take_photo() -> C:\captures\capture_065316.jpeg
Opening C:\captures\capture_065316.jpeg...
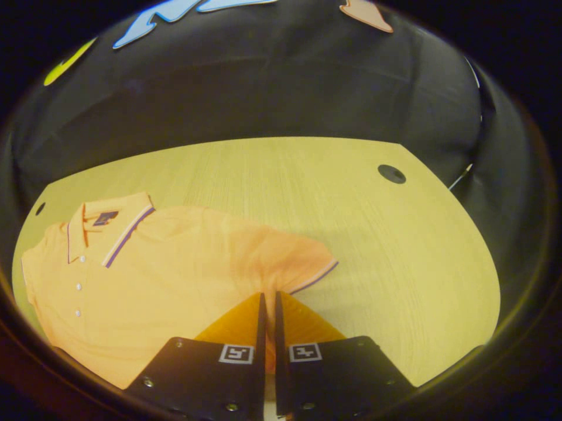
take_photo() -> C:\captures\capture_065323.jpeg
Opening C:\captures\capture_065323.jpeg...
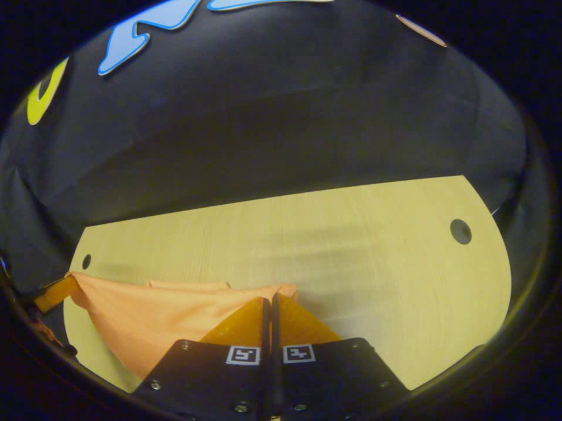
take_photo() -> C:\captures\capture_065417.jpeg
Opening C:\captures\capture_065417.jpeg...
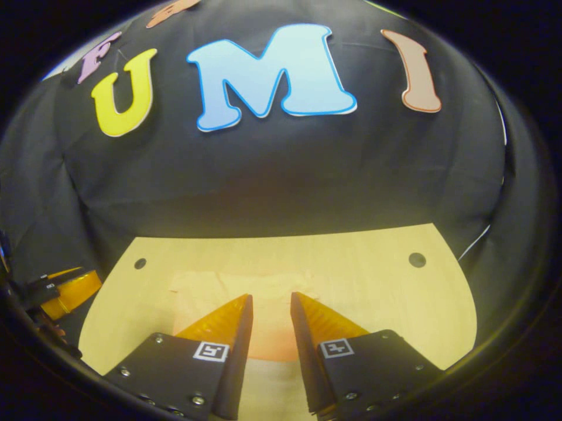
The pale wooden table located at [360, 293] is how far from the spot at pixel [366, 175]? 29.0 cm
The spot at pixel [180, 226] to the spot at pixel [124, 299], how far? 33.0 cm
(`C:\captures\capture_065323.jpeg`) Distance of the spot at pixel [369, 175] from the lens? 32.6 cm
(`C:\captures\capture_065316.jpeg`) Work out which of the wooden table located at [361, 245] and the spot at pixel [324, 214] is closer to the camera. the wooden table located at [361, 245]
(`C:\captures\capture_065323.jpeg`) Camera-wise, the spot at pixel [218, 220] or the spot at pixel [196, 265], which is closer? the spot at pixel [196, 265]
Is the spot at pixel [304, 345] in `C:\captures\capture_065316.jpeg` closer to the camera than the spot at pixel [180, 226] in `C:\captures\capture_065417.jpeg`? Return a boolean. true
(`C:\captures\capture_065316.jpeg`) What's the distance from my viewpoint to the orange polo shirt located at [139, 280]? 13.4 cm
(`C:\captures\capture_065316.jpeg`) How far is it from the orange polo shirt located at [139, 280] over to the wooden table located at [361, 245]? 22.9 cm
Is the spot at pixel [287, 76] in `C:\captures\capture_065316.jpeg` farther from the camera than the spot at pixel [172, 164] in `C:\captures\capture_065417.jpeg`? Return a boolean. false
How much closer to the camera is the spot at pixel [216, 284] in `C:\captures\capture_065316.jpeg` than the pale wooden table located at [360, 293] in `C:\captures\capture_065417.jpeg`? 18.5 cm
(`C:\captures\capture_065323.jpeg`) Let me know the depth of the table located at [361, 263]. 23.8 cm
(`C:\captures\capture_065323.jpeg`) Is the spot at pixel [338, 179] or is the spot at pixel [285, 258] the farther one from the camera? the spot at pixel [338, 179]
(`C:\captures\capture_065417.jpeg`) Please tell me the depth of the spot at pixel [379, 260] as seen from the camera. 39.5 cm
